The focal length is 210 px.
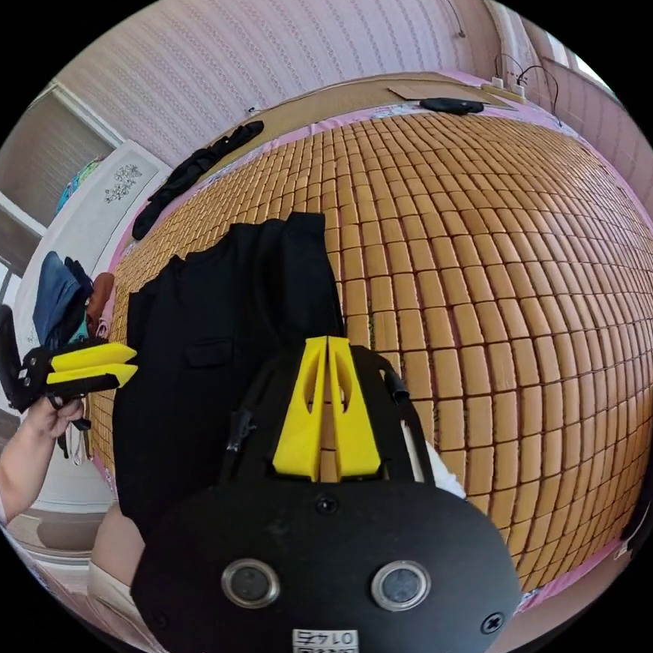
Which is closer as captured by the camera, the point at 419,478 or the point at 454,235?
the point at 419,478

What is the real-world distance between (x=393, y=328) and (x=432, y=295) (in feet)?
0.173

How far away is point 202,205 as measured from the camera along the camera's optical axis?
50.3cm

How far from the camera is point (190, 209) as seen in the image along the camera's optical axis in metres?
0.539

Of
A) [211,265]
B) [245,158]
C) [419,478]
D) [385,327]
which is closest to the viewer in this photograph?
[419,478]

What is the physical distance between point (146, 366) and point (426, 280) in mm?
476

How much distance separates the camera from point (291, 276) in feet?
0.719

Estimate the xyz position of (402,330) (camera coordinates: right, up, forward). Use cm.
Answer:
(7.1, -0.3, 18.5)

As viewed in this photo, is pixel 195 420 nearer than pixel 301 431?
No

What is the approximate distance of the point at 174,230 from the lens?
1.700ft

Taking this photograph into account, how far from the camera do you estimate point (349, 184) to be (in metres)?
0.287

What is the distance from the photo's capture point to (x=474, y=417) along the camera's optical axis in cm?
13.6

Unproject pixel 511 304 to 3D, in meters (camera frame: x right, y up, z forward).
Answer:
(0.179, 0.025, 0.155)

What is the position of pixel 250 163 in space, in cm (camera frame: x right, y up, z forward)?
(-22.0, 48.2, 48.8)

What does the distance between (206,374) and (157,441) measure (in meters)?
0.167

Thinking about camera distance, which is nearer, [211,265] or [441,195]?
[441,195]

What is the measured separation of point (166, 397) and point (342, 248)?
341mm

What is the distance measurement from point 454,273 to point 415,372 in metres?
0.110

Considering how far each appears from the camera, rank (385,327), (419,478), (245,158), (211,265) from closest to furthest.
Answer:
1. (419,478)
2. (385,327)
3. (211,265)
4. (245,158)

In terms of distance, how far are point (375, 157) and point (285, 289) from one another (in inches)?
12.11

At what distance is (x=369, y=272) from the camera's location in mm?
221

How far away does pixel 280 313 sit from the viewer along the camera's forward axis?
0.724ft

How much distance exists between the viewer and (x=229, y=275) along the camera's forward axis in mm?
298
